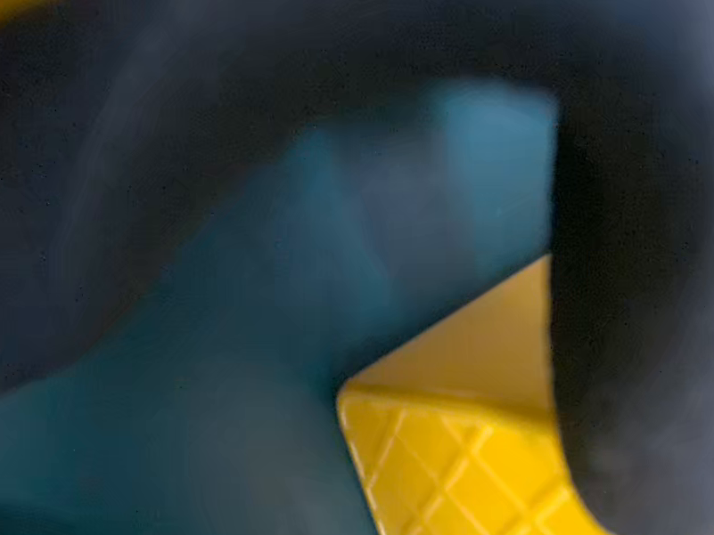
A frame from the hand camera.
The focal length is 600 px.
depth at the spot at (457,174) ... 10.1 centimeters
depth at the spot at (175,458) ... 7.4 centimeters
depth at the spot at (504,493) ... 7.1 centimeters
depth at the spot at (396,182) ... 9.4 centimeters
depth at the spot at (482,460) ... 7.2 centimeters
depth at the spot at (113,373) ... 7.1 centimeters
